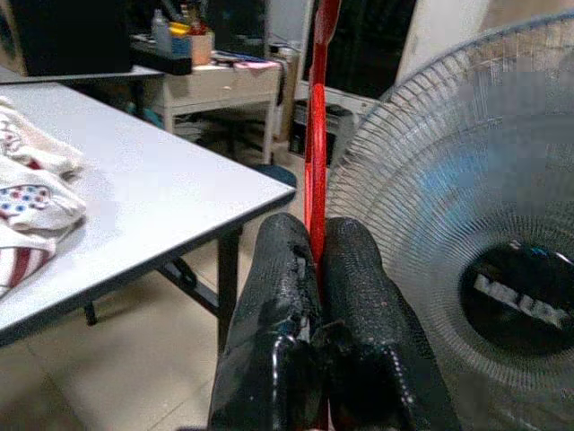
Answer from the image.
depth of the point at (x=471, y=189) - 27.3 centimeters
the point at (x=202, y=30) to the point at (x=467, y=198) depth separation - 91.3 centimeters
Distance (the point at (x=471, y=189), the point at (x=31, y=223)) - 36.3 centimeters
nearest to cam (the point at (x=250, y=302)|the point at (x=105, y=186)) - the point at (x=250, y=302)
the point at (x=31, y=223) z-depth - 31.8 centimeters
